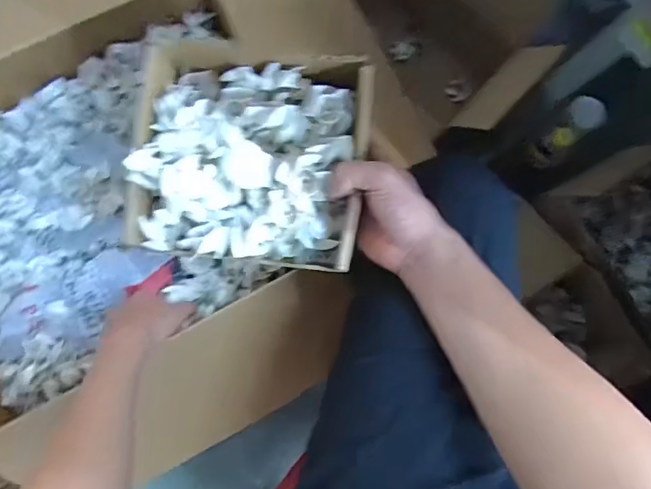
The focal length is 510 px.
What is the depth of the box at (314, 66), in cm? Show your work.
Edges: (132, 129), (367, 154)
Actual size ≈ 21.2 cm
Size in the image = √((367 − 132)² + (154 − 129)²) = 236 px
Distance from the camera = focal length × actual size ÷ size in the image = 510 × 21.2 ÷ 236 = 45.8 cm
